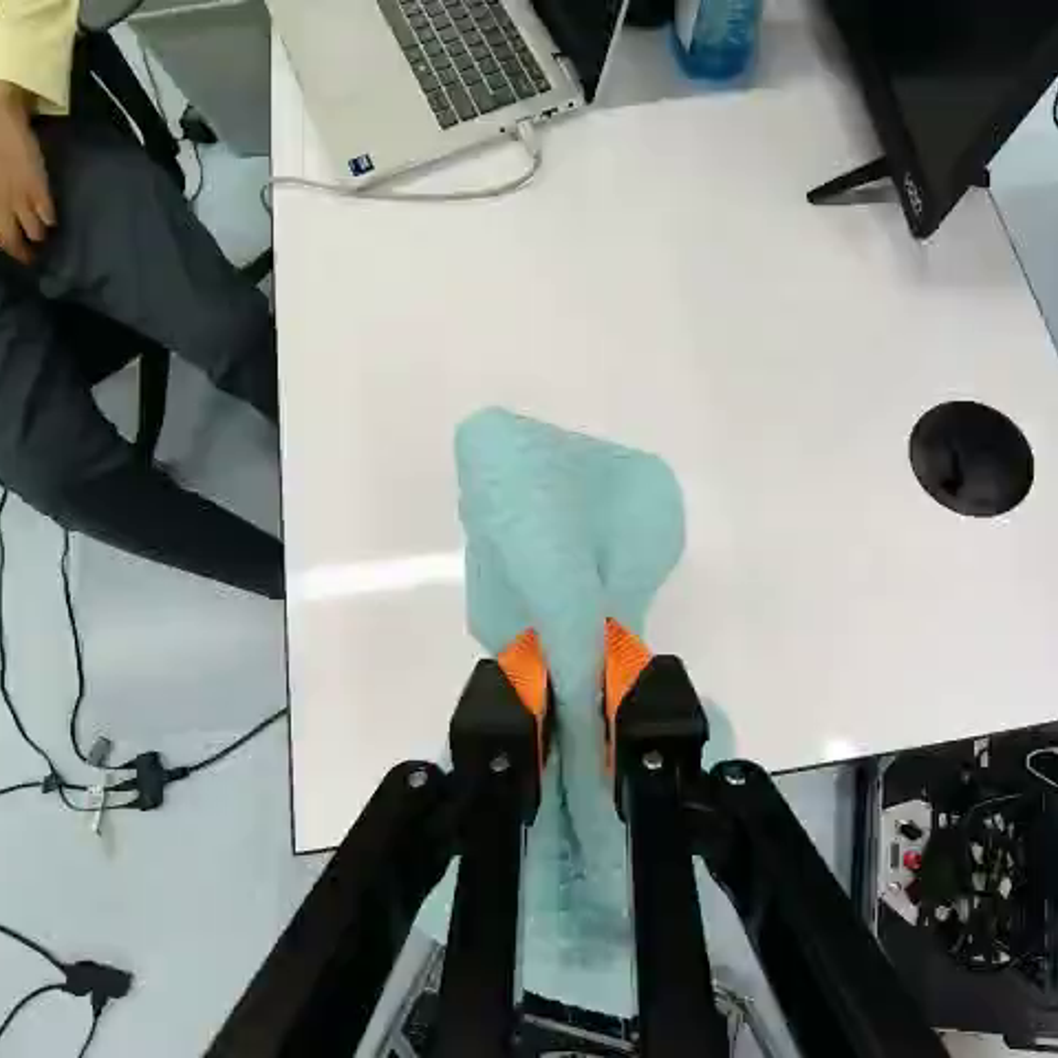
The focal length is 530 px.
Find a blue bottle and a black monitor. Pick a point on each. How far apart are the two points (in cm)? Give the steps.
Blue bottle: pixel (719, 29), depth ≈ 42.8 cm
Black monitor: pixel (946, 76), depth ≈ 32.7 cm
Offset in the image plane ≈ 17.4 cm
Depth offset = 42.8 - 32.7 = 10.1 cm
Distance = √(offset in the image plane² + depth offset²) = √(17.4² + 10.1²) = 20.1 cm
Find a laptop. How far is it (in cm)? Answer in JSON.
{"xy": [439, 62], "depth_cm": 45.7}
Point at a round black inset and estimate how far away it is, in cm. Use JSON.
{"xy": [975, 459], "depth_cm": 37.9}
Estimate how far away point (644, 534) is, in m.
0.204
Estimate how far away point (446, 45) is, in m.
0.462
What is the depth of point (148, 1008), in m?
0.986
